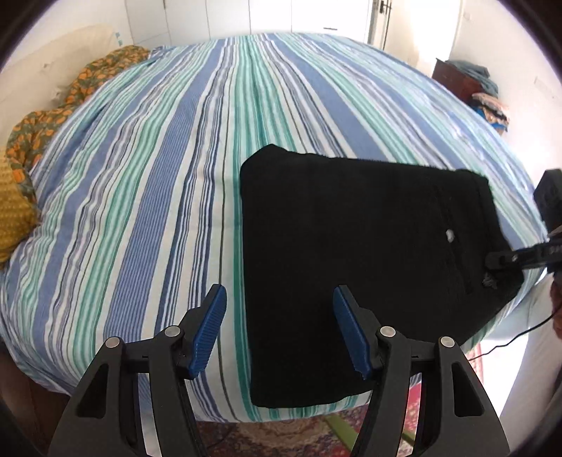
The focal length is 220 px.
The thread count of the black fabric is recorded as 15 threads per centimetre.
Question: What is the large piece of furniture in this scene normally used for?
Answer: It is normally used for sleeping or resting.

Question: For this photo, is the striped bed at <169, 183> or the black pants at <355, 253> closer to the camera? Tell me briefly.
Answer: The black pants, it seems.

Question: What's the z-distance of point <421, 237> from the camera in mm? Tell me briefly.
Answer: 180 mm.

Question: Checking: how far is point <207, 213> from my camera right now in mm? Tell me briefly.
Answer: Point <207, 213> sits about 229 mm away.

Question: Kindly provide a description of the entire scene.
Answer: A black garment lies on a bed covered with white, blue and green striped fabric, and a dark mechanical hand or gripper reaches towards it from the right. Black gripper fingers extend into view from the bottom edge. A reddish patterned rug is visible on the floor, and an orange-brown patterned fabric lies at the left.

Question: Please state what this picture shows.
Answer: The picture shows a black garment spread out on a bed with striped bedding, with dark gripper fingers visible at the bottom edge.

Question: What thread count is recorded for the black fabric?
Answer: 15 threads per centimetre

